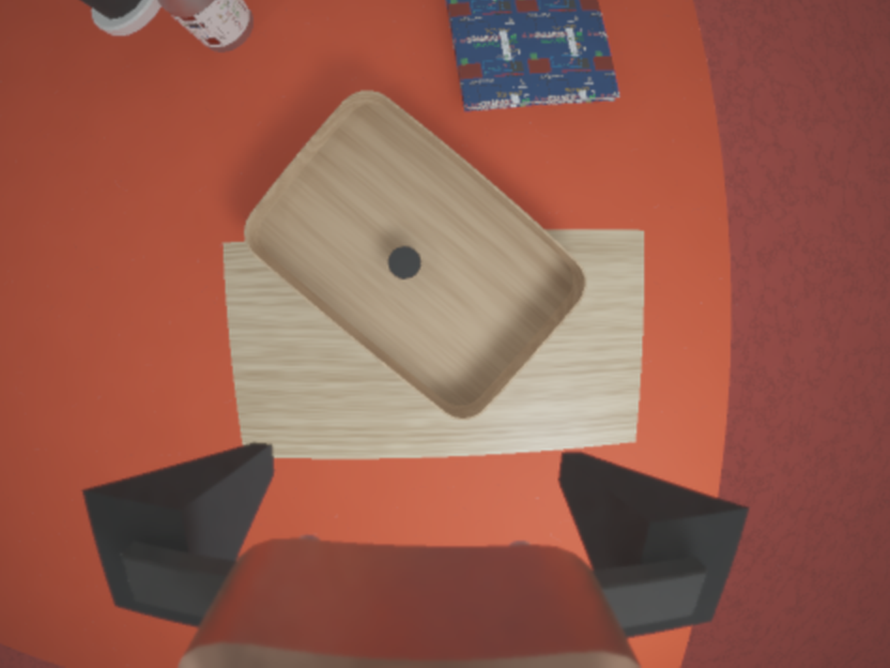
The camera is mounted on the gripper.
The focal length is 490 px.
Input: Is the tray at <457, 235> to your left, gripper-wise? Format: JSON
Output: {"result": false}
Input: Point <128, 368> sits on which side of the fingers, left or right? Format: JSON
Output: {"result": "left"}
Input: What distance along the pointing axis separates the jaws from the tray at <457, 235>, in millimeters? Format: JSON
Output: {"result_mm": 299}
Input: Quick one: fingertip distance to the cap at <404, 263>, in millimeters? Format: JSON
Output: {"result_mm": 288}
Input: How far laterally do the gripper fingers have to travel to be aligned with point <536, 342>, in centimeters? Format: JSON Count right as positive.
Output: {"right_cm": 10.1}
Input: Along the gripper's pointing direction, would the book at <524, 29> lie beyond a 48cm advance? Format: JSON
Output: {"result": false}
